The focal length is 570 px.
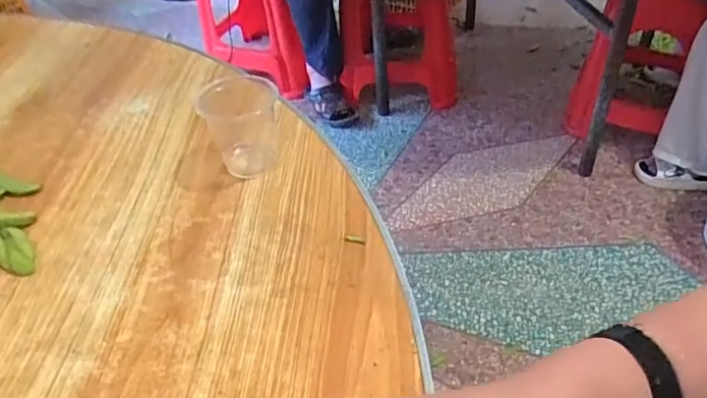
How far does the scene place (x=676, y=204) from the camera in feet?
4.486

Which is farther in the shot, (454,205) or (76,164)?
(454,205)

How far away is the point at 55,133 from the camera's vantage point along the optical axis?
54.4cm

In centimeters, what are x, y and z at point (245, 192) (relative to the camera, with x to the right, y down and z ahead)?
(-8.6, -0.4, 47.2)

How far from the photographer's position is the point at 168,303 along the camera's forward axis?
1.298 feet

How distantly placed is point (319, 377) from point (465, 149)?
4.332ft

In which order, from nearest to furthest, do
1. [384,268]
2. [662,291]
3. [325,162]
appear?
[384,268] < [325,162] < [662,291]

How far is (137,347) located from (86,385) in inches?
1.33

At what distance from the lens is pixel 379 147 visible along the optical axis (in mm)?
1621

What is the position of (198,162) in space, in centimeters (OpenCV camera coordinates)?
(-13.1, -3.1, 50.3)

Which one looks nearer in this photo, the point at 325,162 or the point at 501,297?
the point at 325,162

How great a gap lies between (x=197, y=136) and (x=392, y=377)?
0.293 metres

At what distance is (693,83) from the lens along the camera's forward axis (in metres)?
1.280

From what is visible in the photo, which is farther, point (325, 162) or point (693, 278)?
point (693, 278)

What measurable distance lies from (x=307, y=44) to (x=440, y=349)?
0.949 m

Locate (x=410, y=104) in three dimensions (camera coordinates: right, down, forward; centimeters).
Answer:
(18.0, -29.0, 174.4)

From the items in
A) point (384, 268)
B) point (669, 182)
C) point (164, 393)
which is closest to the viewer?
point (164, 393)

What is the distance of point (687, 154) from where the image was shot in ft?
4.450

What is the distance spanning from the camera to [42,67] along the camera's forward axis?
2.056 feet

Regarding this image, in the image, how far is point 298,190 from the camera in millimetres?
468

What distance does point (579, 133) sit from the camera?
1589 mm

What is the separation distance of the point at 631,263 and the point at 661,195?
0.863 feet

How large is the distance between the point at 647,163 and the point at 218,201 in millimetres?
1355
